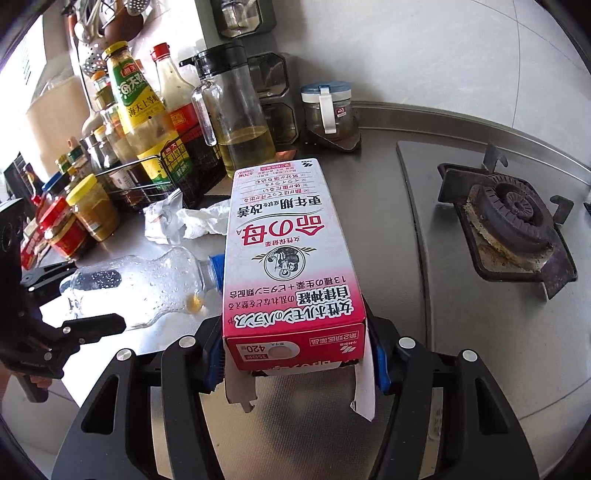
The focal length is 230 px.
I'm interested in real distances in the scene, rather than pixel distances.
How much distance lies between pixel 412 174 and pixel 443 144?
0.176 metres

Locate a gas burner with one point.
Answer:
[513,218]

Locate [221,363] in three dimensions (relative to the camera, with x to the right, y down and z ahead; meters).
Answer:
(-0.029, 0.047, 0.077)

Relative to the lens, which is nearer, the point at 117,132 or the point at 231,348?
the point at 231,348

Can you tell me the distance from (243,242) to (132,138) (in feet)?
0.858

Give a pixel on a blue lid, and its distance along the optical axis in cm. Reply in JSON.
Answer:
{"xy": [340, 86], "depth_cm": 29.3}

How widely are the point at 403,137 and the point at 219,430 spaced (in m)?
0.494

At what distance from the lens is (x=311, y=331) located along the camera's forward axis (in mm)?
81

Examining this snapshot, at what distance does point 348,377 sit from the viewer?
13.4 cm

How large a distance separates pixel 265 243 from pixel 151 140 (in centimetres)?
25.0

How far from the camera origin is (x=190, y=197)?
299 millimetres

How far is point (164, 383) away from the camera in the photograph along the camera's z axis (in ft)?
0.173

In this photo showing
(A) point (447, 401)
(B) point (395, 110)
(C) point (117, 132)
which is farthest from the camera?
(B) point (395, 110)

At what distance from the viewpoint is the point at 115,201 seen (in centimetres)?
33.2

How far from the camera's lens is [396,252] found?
19.9cm

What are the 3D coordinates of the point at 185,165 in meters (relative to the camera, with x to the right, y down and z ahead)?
(-0.155, -0.111, 0.284)

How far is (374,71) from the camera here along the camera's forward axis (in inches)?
12.84

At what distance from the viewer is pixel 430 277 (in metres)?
0.163

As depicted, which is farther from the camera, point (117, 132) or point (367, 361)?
point (117, 132)
